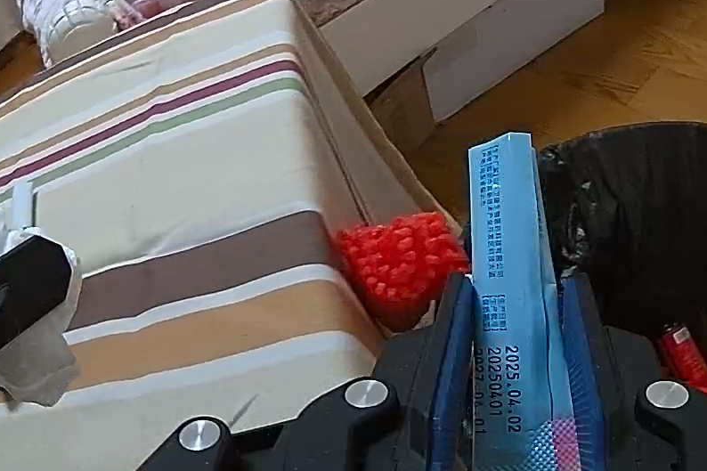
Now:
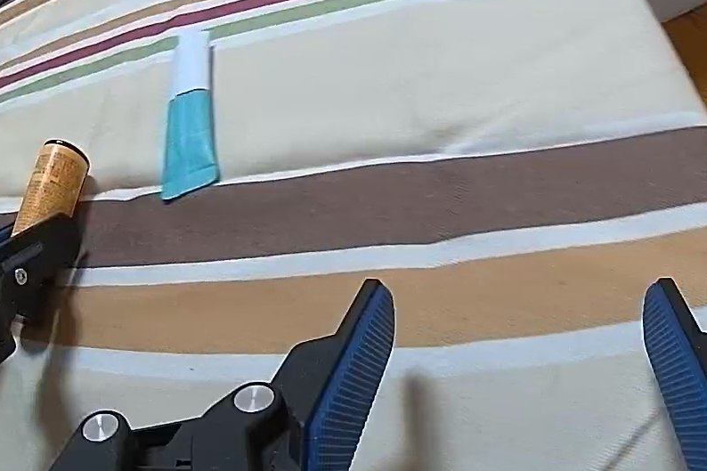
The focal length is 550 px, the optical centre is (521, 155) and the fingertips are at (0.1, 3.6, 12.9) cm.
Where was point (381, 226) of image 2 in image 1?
[111, 308]
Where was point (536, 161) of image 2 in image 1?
[197, 253]
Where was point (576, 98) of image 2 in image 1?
[235, 201]
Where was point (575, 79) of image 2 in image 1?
[232, 189]
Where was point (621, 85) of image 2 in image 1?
[258, 190]
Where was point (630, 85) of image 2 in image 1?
[264, 188]
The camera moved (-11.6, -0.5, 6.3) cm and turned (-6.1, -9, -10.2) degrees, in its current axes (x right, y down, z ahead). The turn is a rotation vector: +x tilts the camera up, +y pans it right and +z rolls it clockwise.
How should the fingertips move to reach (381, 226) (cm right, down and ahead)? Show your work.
Match in image 1: (111, 308)
Lens distortion: too large to triangulate
Depth ≈ 15.4 cm
Right of the camera = (x - centre x) × depth / focal length = (381 - 521) × 15.4 / 550 = -3.9 cm
Down from the camera = (y - centre y) × depth / focal length = (226 - 155) × 15.4 / 550 = 2.0 cm
Offset = (right, down, depth) - fingertips = (-3.9, 2.0, 15.4) - (0.1, 3.6, 12.9) = (-4.0, -1.6, 2.5) cm
Would closing now pinch that exact spot? no
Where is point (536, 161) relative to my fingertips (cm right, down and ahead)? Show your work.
Match in image 1: (197, 253)
Lens distortion: too large to triangulate
Depth ≈ 16.6 cm
Right of the camera = (x - centre x) × depth / focal length = (536 - 521) × 16.6 / 550 = 0.5 cm
Down from the camera = (y - centre y) × depth / focal length = (161 - 155) × 16.6 / 550 = 0.2 cm
Offset = (right, down, depth) - fingertips = (0.5, 0.2, 16.6) - (0.1, 3.6, 12.9) = (0.4, -3.4, 3.7) cm
Would closing now pinch that exact spot? no
